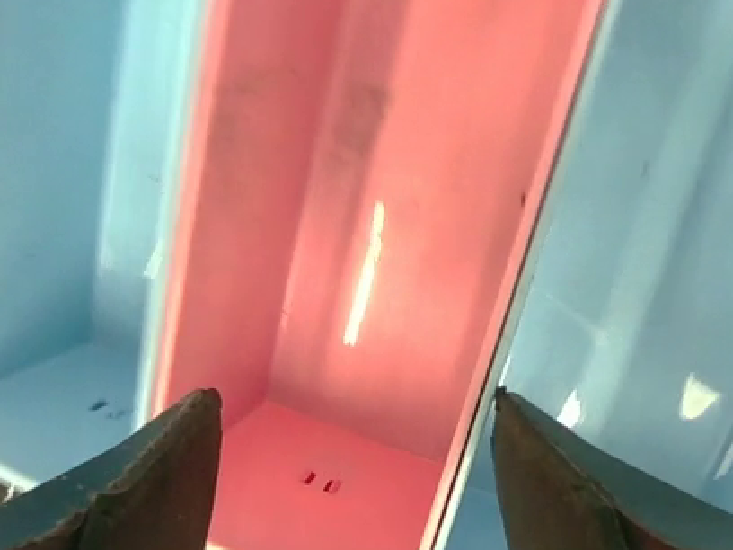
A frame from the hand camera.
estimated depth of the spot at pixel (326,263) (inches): 8.8
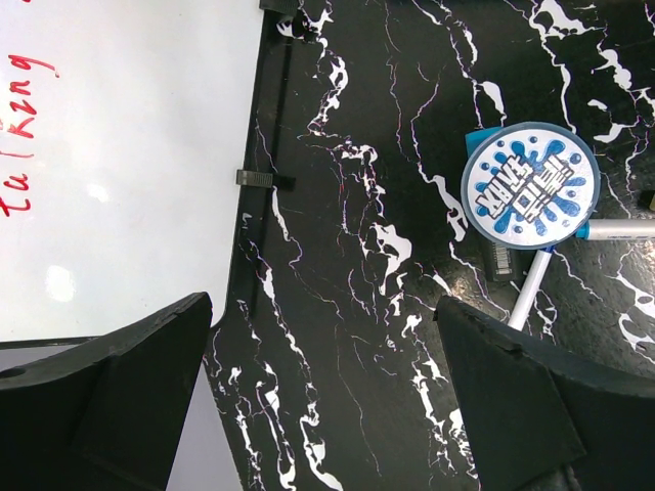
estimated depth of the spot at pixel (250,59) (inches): 13.3
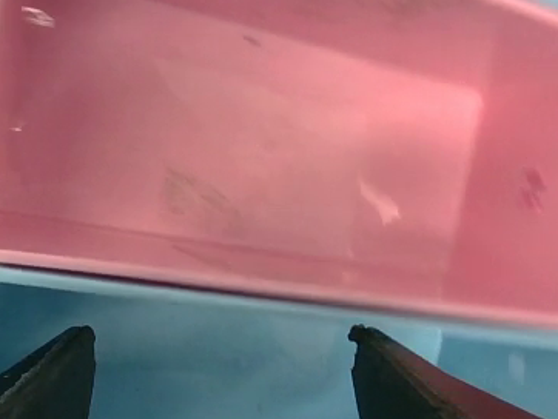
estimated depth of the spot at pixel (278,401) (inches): 8.0
